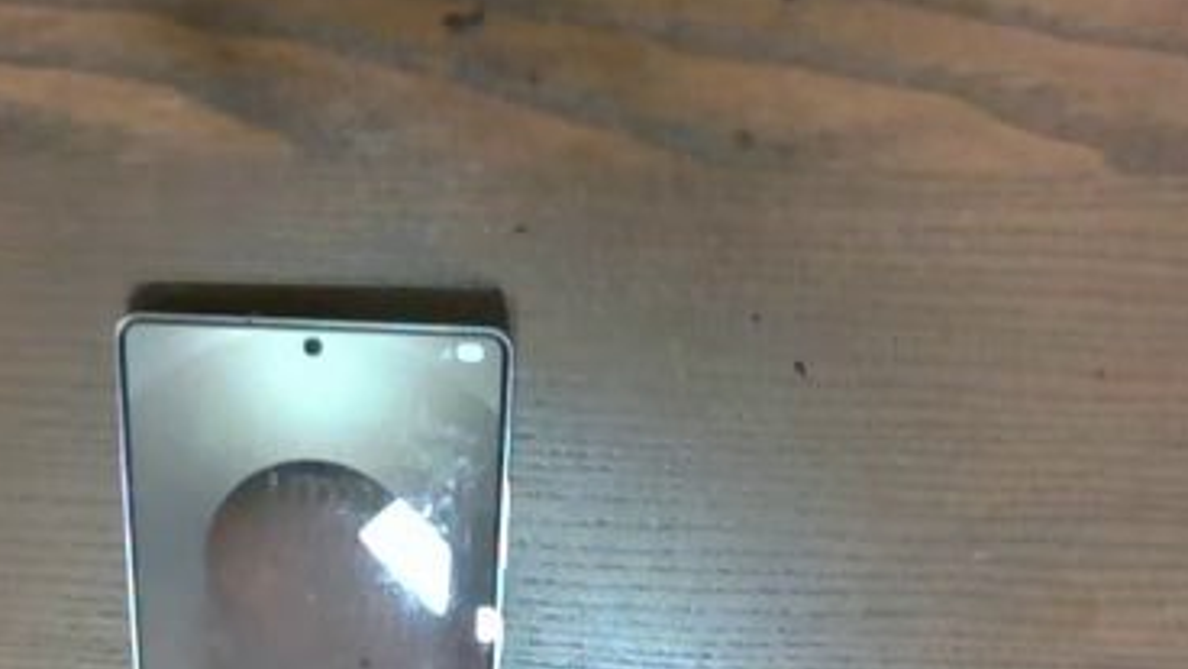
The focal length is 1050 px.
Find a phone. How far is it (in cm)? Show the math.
Position in the image: (314, 428)
Edges: (133, 647), (498, 647)
Size in pixels = 498 - 133 = 365 px
Real size ≈ 7.7 cm
Depth = focal length · real size / size in pixels = 1050 · 7.7 / 365 = 22.2 cm
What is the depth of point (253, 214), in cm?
20.6
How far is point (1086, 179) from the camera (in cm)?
20.9
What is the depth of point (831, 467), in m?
0.224
